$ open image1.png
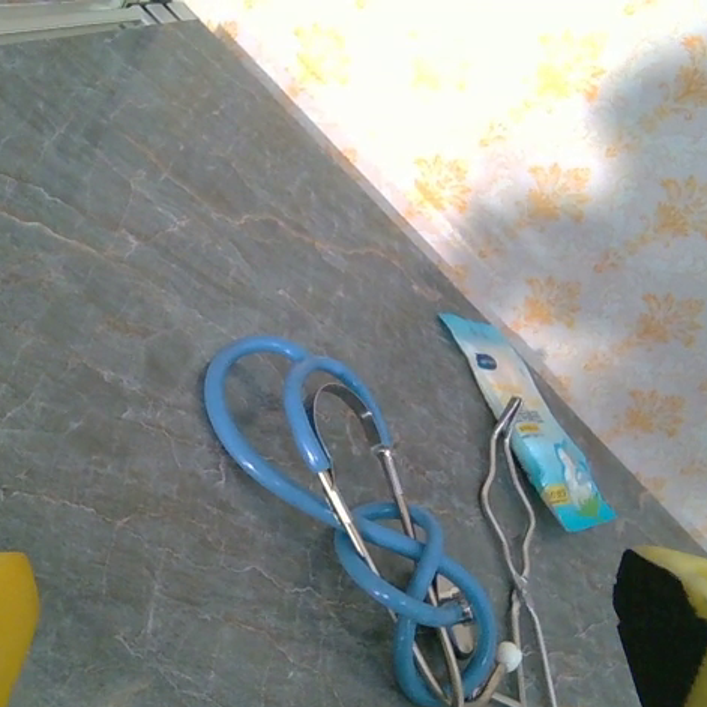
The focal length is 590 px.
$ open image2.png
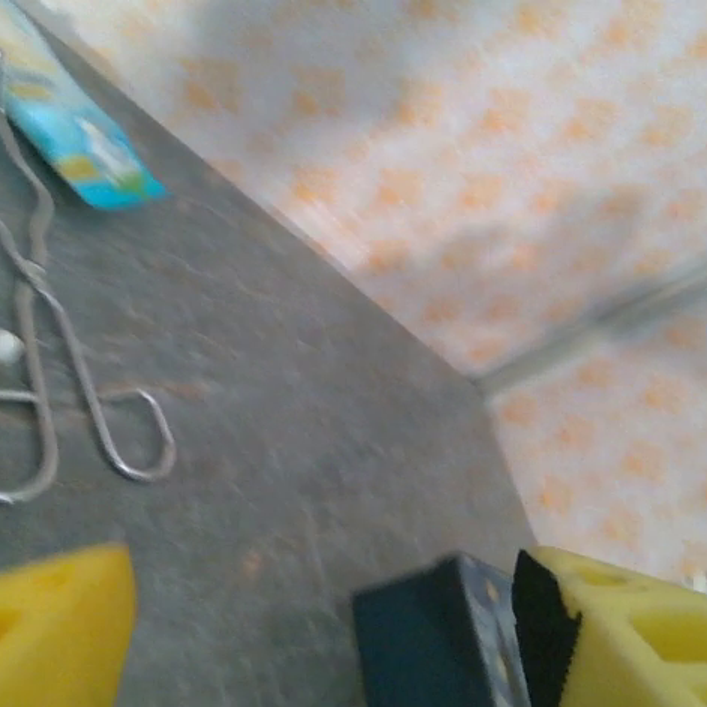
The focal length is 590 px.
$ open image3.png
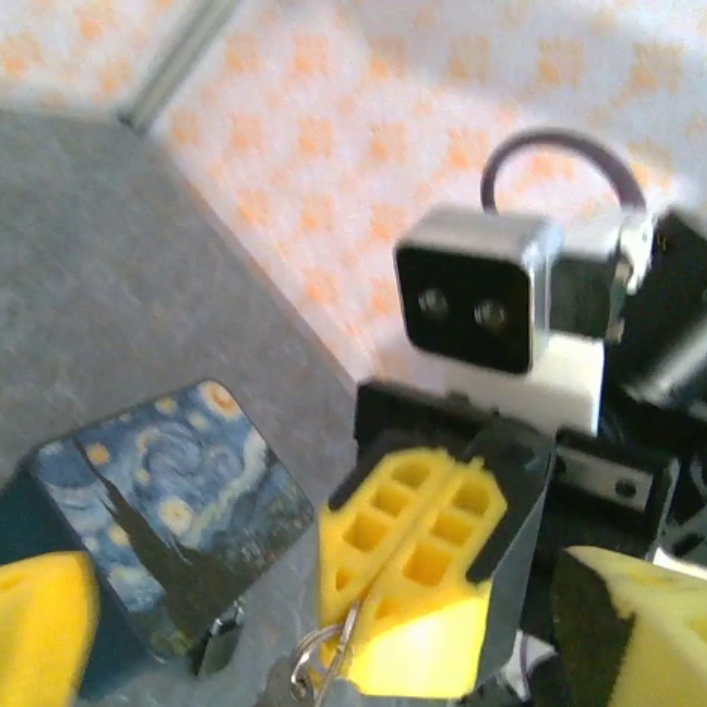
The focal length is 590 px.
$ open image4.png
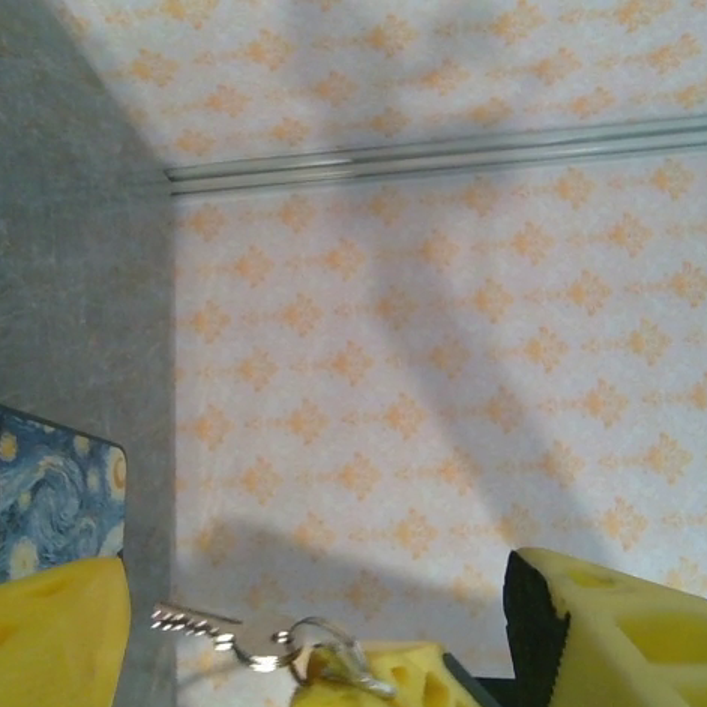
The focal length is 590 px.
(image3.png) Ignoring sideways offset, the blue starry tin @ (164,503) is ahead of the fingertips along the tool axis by 19.5 cm.
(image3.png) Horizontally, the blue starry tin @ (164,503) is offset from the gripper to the left.
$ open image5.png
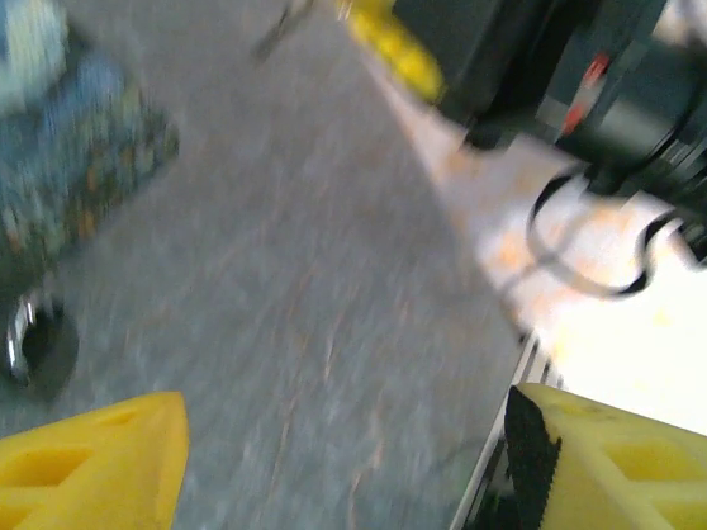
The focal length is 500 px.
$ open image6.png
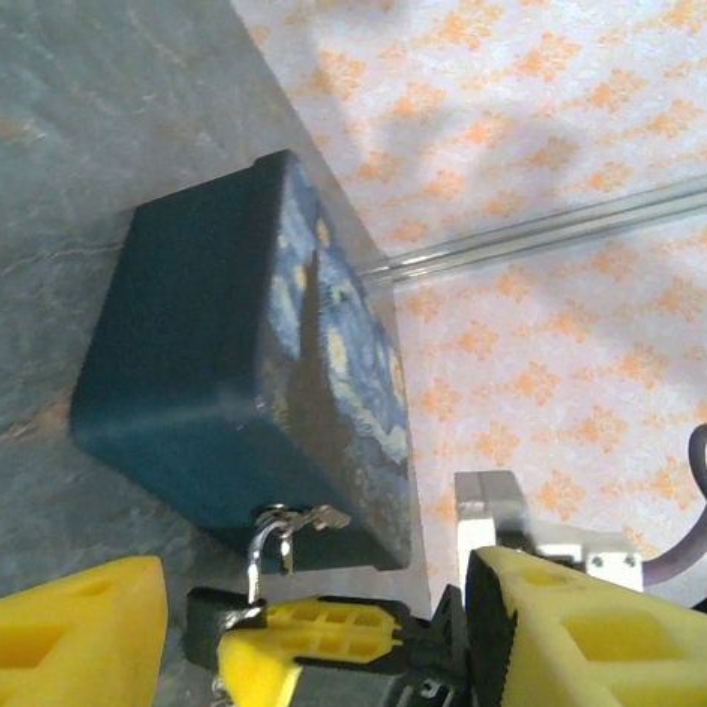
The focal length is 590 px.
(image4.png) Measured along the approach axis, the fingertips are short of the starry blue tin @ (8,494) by 13.8 cm.
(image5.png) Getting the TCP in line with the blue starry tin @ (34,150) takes 10.1 cm left and 2.6 cm up.
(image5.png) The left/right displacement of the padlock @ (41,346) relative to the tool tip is 12.7 cm left.
